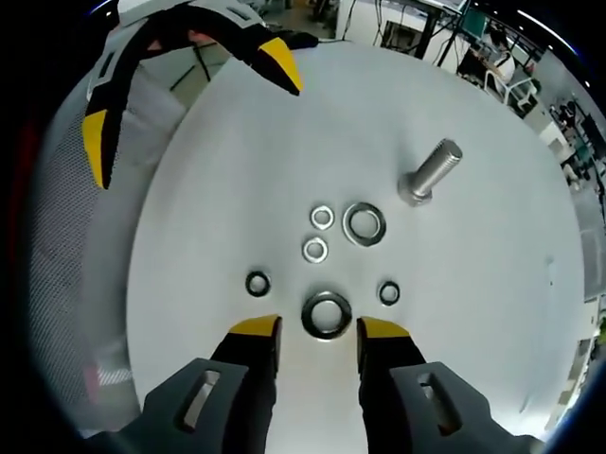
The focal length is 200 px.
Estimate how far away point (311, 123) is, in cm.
18.1
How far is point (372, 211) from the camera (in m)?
0.153
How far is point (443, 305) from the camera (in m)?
0.131
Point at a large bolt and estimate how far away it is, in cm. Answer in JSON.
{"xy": [415, 184], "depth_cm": 14.1}
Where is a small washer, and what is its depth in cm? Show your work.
Position in the image: (314, 259)
Edges: (315, 236), (315, 263)
Span in the image = 263 - 236 = 27 px
Real span: about 1.9 cm
Distance = focal length * real span / span in the image = 200 * 1.9 / 27 = 14.1 cm
